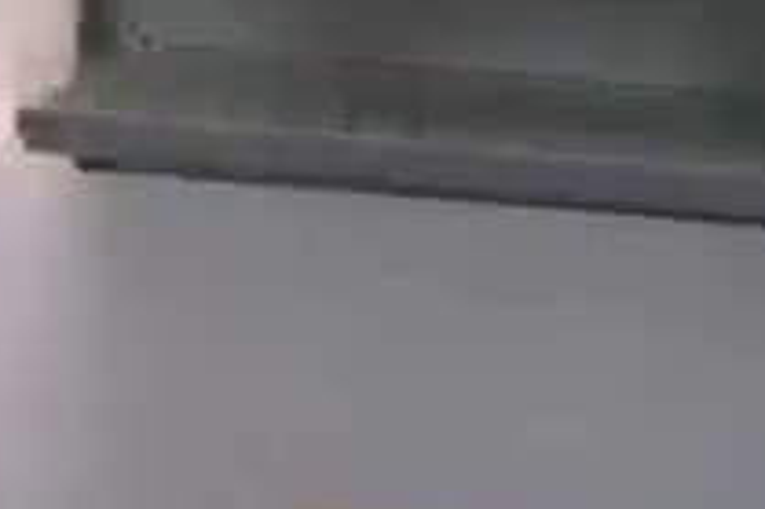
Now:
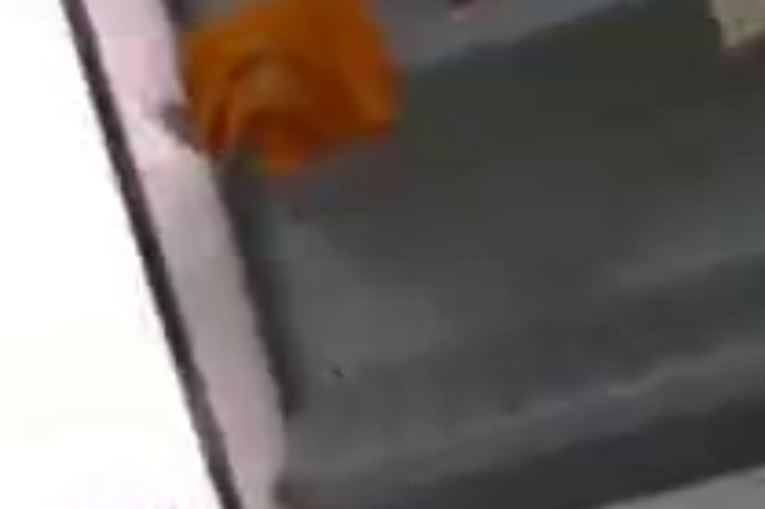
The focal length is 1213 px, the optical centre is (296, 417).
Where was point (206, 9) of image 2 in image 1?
out of view
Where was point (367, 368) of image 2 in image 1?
[176, 47]
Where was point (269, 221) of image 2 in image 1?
out of view
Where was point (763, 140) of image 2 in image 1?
out of view
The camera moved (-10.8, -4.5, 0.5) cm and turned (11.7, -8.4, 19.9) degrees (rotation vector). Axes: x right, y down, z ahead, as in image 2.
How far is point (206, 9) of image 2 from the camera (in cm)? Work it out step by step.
Same point in image 1: out of view, so can't triangulate
Depth ≈ 143.6 cm
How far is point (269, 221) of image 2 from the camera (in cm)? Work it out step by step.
Same point in image 1: out of view, so can't triangulate
Depth ≈ 145.0 cm
